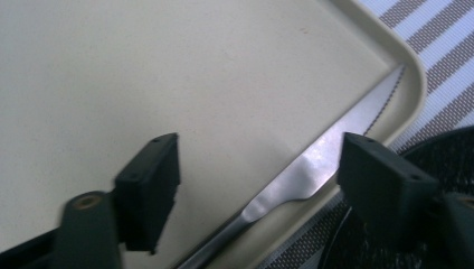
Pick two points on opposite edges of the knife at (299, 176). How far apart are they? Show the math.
Real size ≈ 2.1 cm
Opposite edges: (289, 165), (314, 193)
Size in the image = √((314 − 289)² + (193 − 165)²) = 38 px
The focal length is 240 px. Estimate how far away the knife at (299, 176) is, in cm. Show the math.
Distance = focal length × real size ÷ size in the image = 240 × 2.1 ÷ 38 = 13.3 cm
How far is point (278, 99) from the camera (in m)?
0.150
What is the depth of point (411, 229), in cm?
6.6
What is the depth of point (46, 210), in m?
0.145
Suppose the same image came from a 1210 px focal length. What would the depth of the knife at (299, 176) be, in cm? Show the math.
Distance = focal length × real size ÷ size in the image = 1210 × 2.1 ÷ 38 = 66.9 cm
